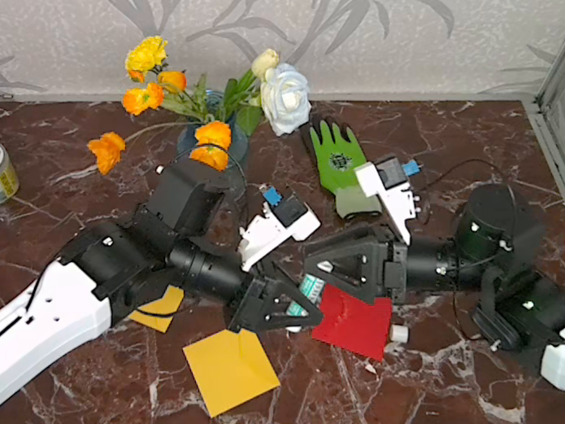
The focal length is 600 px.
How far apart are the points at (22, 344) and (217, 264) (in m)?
0.21
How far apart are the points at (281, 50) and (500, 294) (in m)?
0.72
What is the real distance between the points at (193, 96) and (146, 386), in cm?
42.8
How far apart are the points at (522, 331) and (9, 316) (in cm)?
45.3
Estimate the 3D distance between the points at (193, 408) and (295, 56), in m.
0.68
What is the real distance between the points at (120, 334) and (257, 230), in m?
0.41
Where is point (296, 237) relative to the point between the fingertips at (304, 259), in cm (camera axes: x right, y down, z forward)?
-1.3, -2.9, -3.7
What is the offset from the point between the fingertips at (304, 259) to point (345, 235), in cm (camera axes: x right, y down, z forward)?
4.8, -2.3, 1.9
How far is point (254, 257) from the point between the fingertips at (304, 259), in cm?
7.1
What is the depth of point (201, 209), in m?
0.58
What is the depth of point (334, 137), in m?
1.15
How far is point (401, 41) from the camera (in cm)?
118.0
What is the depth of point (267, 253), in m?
0.60
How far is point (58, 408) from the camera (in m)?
0.85
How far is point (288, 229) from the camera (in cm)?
60.7
